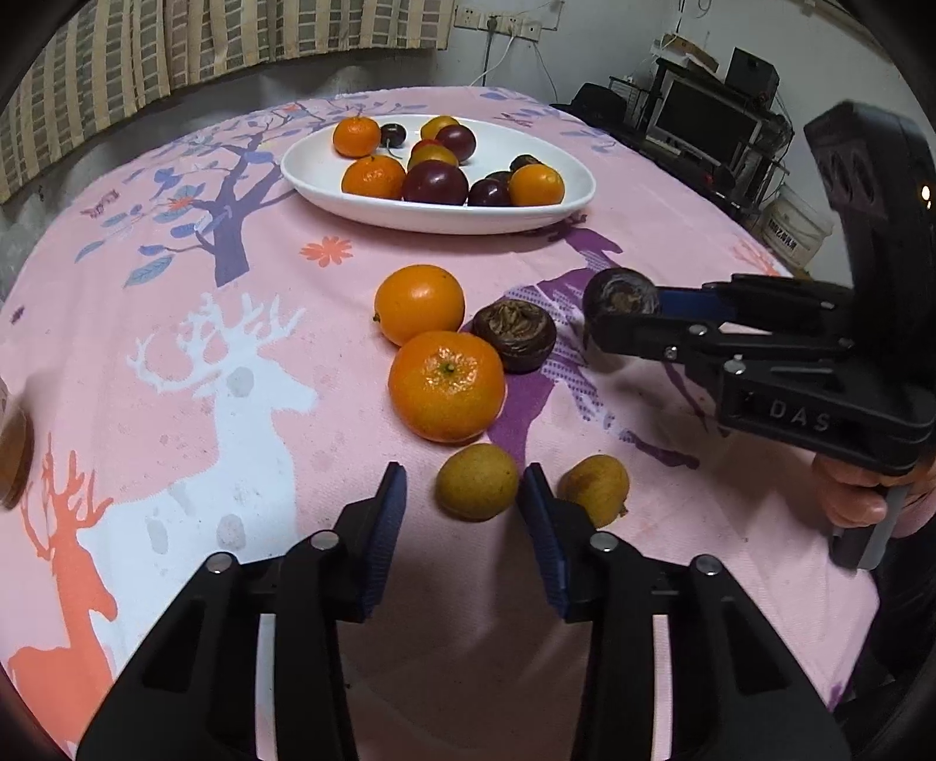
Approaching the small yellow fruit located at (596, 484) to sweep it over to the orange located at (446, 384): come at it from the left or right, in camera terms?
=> right
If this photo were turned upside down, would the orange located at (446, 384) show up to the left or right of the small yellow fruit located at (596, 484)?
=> right
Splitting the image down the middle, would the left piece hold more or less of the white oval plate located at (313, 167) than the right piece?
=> more
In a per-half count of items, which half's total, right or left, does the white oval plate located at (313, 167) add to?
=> left
